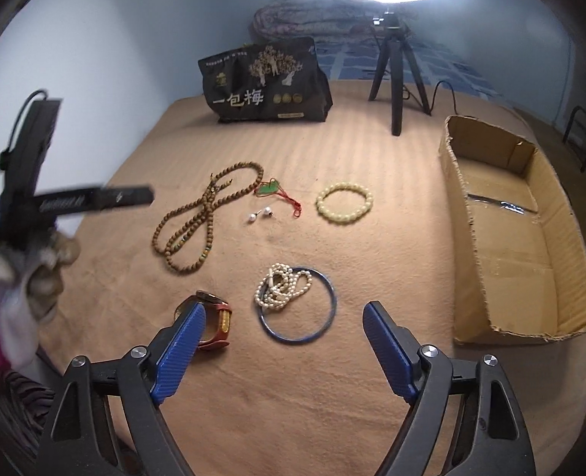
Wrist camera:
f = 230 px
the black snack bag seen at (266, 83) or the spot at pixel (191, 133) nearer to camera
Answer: The black snack bag seen at (266, 83) is nearer.
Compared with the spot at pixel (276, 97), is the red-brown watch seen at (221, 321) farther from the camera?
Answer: No.
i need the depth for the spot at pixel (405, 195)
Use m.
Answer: Somewhere near 0.244 metres.
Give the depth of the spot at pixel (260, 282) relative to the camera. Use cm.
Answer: 22.1 centimetres or so.
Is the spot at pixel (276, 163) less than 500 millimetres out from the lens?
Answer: Yes.
